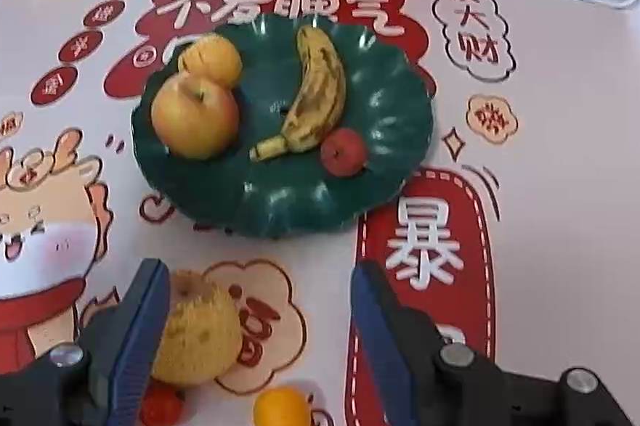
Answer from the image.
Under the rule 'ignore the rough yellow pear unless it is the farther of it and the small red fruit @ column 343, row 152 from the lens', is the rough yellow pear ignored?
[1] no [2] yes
[2]
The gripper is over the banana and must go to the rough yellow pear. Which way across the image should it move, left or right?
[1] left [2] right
[1]
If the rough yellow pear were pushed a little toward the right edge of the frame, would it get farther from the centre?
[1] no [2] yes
[1]
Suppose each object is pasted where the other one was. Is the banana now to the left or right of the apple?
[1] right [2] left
[2]
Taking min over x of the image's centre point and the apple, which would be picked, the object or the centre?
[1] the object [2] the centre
[1]
